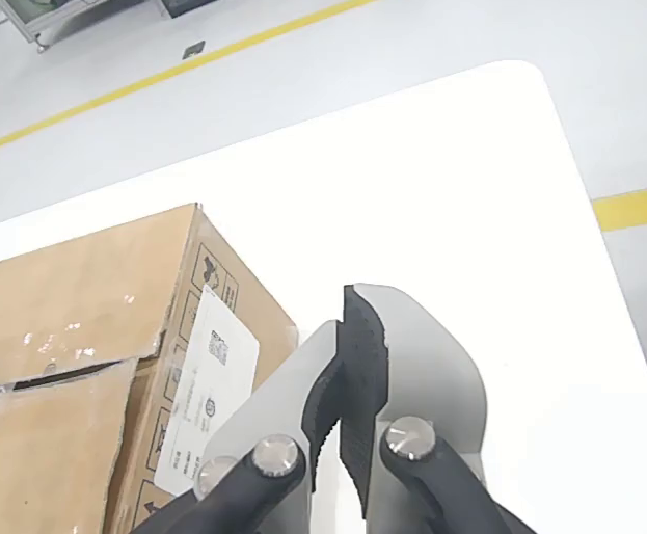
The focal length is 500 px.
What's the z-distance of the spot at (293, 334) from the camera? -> 43.2 cm
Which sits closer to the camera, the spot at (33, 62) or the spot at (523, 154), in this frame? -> the spot at (523, 154)
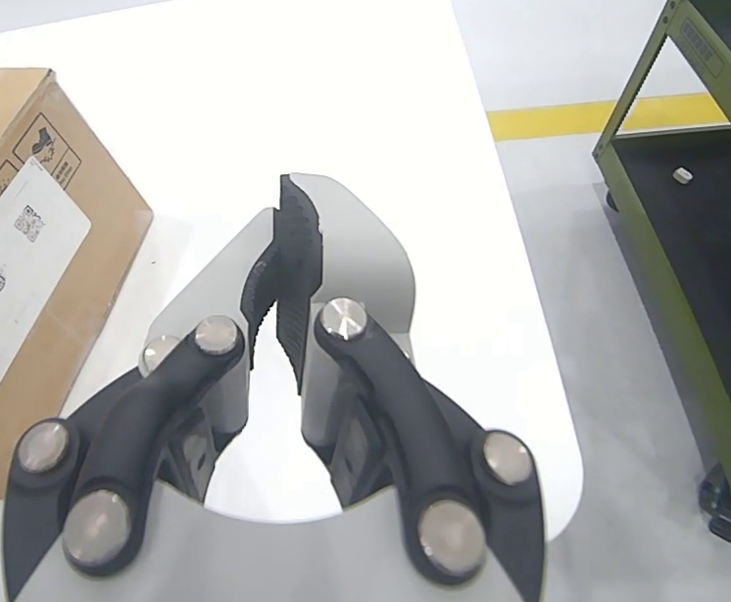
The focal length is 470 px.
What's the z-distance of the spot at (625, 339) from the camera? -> 95.3 cm
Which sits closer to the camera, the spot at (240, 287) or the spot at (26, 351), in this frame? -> the spot at (240, 287)
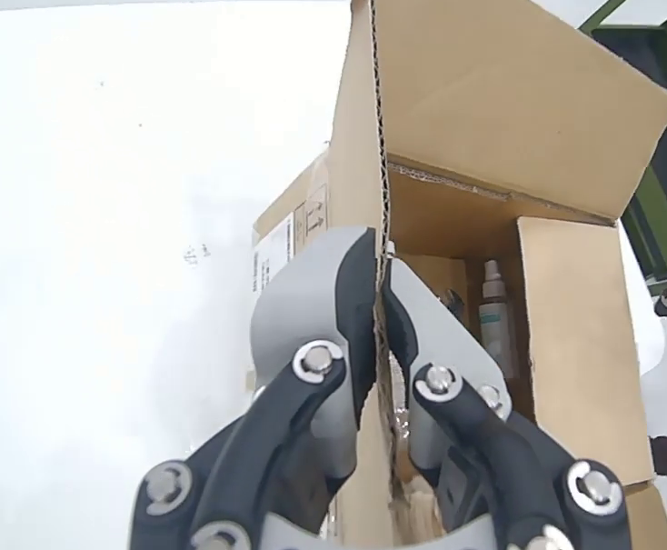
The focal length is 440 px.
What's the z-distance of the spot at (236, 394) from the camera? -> 41.5 cm
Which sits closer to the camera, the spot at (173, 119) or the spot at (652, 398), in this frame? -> the spot at (173, 119)
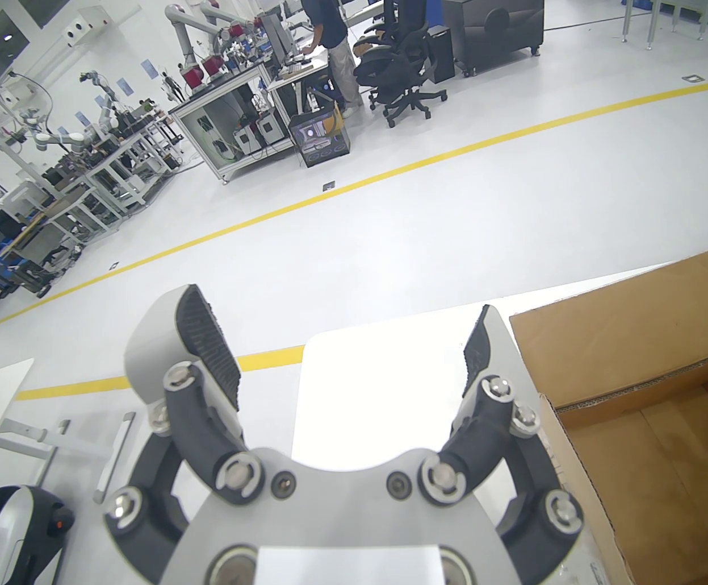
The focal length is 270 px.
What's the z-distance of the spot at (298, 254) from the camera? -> 194.7 cm
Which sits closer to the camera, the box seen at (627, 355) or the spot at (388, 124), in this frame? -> the box seen at (627, 355)
